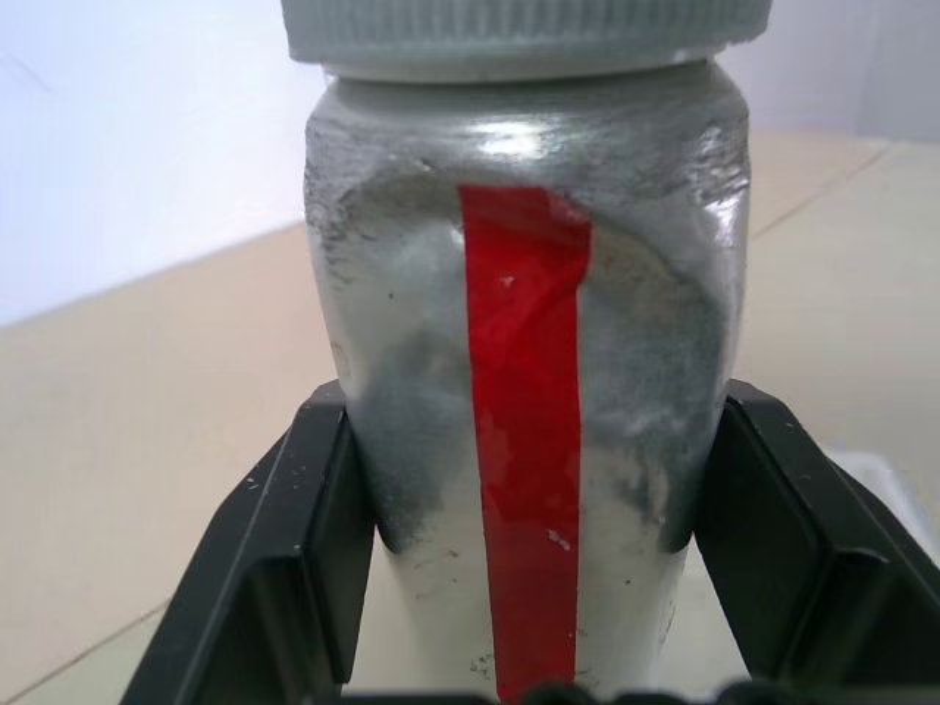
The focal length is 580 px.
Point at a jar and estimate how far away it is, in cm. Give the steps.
Location: (523, 439)
Endpoints: (332, 350), (733, 350)
Size in the image = 733 - 332 = 401 px
Actual size ~ 4.6 cm
Distance from the camera = focal length * actual size / size in the image = 580 * 4.6 / 401 = 6.7 cm
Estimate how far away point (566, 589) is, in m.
0.075
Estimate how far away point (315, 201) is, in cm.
6.3
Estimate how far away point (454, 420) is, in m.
0.063
